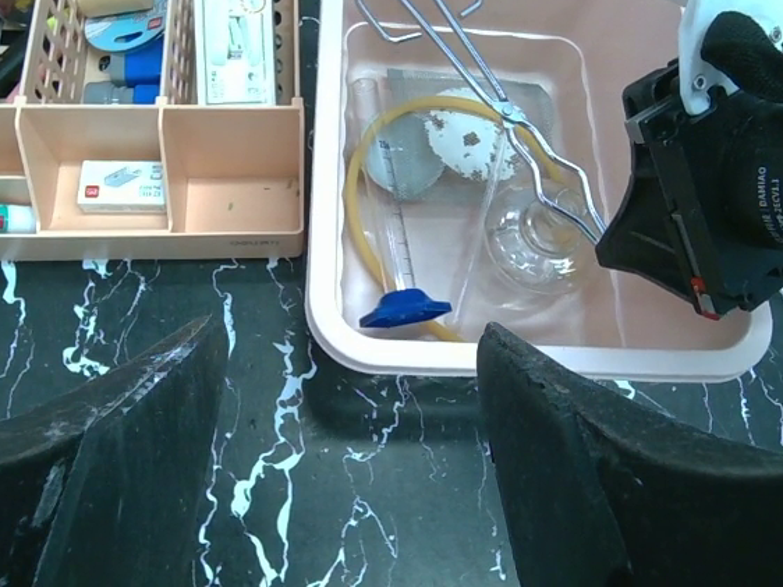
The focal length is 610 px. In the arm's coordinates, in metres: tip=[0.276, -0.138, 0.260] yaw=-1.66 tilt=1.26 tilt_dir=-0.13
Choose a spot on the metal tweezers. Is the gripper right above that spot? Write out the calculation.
Metal tweezers: pixel (509, 112)
Going straight down, the gripper lands at: (314, 436)
Offset right in the image ≈ 0.139 m
Offset up in the image ≈ 0.233 m
Image right, in the arm's axes = (cos(yaw), sin(yaw)) = (cos(-1.66), sin(-1.66)) = (-0.089, -0.996)
Image up, in the arm's axes = (-sin(yaw), cos(yaw)) = (0.996, -0.089)
Move = offset right * image right + offset up * image up = 0.139 * (-0.089, -0.996) + 0.233 * (0.996, -0.089) = (0.220, -0.159) m
Target = tip + move = (0.276, -0.138) + (0.220, -0.159) = (0.496, -0.297) m
Length of the move = sqrt(0.220^2 + (-0.159)^2) = 0.271 m
Lined up (within 0.02 m)? 0.271 >= 0.02, so no
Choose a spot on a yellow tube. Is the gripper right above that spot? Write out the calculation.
Yellow tube: pixel (422, 105)
Going straight down, the gripper lands at: (314, 436)
Offset right in the image ≈ 0.072 m
Offset up in the image ≈ 0.230 m
Image right, in the arm's axes = (cos(yaw), sin(yaw)) = (cos(-1.66), sin(-1.66)) = (-0.089, -0.996)
Image up, in the arm's axes = (-sin(yaw), cos(yaw)) = (0.996, -0.089)
Move = offset right * image right + offset up * image up = 0.072 * (-0.089, -0.996) + 0.230 * (0.996, -0.089) = (0.223, -0.092) m
Target = tip + move = (0.276, -0.138) + (0.223, -0.092) = (0.499, -0.230) m
Length of the move = sqrt(0.223^2 + (-0.092)^2) = 0.241 m
Lined up (within 0.02 m)? 0.241 >= 0.02, so no
